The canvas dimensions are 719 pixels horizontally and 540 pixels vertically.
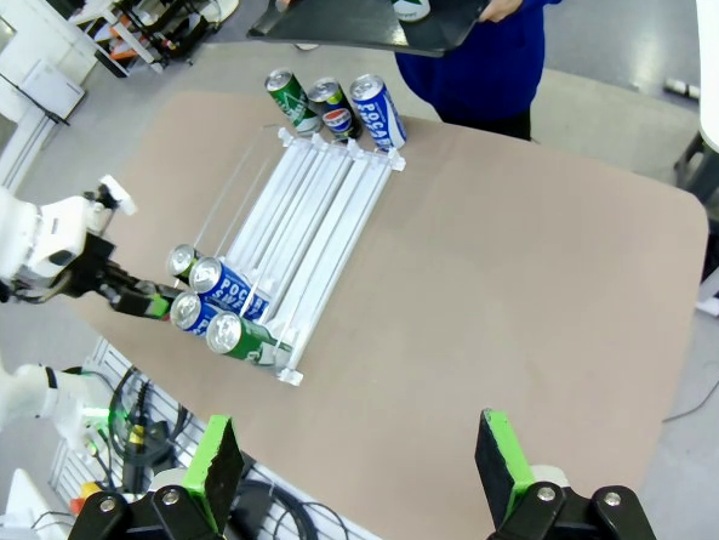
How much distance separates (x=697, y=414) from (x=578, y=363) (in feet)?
3.598

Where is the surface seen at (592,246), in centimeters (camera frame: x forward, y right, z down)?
(53.0, 30.9, -3.3)

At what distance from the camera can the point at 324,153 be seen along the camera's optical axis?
0.739 metres

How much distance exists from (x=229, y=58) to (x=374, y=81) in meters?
2.307

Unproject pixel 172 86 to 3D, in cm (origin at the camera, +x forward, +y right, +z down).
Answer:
(258.3, -124.1, -122.2)

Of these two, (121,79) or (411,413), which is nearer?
(411,413)

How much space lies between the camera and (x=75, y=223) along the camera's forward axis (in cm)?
38.6

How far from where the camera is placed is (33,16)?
260.8 centimetres

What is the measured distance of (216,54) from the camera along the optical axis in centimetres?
254.9

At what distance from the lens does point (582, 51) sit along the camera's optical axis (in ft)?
5.643

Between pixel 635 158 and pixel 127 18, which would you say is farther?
pixel 127 18

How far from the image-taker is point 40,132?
315.9 centimetres

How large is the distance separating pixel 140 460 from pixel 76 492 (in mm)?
314

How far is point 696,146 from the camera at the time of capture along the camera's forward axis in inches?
48.28

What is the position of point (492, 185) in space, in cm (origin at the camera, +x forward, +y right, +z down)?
(61.3, 19.3, -12.4)

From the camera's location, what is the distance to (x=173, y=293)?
1.938 ft

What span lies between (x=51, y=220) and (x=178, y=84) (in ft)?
8.613

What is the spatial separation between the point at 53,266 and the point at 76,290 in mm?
68

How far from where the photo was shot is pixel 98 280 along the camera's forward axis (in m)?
0.462

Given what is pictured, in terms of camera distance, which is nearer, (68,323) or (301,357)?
(301,357)

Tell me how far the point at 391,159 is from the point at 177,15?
9.810ft

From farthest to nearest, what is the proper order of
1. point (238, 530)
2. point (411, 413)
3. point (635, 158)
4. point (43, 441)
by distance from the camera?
1. point (43, 441)
2. point (635, 158)
3. point (238, 530)
4. point (411, 413)

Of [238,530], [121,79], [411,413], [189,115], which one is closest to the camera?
[411,413]
